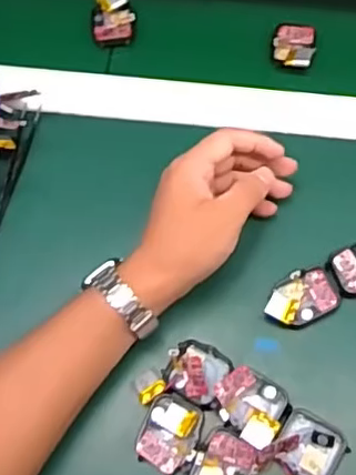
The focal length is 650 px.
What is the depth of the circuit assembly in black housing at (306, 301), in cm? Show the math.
Opposite edges: (266, 317), (332, 280)
Actual size ≈ 5.5 cm
Size in the image = √((332 − 266)² + (317 − 280)²) = 76 px
Distance from the camera = focal length × actual size ÷ size in the image = 650 × 5.5 ÷ 76 = 47.0 cm
